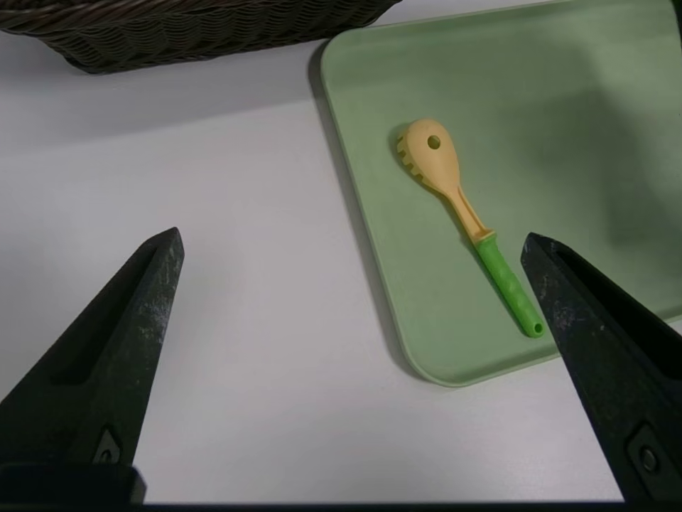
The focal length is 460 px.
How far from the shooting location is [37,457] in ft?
0.197

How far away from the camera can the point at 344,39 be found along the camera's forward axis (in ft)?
1.139

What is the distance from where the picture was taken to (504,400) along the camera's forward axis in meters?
0.310

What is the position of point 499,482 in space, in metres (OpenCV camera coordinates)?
(0.101, 0.145, 0.296)

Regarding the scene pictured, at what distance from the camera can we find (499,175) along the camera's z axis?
1.147 feet

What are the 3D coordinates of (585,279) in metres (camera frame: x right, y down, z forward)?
(0.054, 0.005, 0.105)

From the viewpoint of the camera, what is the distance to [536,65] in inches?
15.00

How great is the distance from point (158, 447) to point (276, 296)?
11.6 centimetres

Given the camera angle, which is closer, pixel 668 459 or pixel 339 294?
pixel 668 459

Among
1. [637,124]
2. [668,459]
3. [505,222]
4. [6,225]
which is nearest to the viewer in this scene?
[668,459]

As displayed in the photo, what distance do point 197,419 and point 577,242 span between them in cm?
29.4

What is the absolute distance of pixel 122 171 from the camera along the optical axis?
0.304m

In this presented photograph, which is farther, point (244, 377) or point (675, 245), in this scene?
point (675, 245)

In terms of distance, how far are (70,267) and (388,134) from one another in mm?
237

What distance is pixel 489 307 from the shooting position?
32.3 cm

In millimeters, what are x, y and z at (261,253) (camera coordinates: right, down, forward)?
(-54, -2, 307)

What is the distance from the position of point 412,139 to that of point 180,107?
0.547 feet

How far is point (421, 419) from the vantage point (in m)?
0.298

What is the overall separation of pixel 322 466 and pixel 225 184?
0.638 ft

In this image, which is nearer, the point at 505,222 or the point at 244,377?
the point at 244,377

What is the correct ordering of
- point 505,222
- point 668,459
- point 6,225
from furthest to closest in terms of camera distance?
point 505,222
point 6,225
point 668,459

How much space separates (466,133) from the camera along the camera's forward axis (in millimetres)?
354

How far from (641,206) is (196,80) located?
1.149 ft
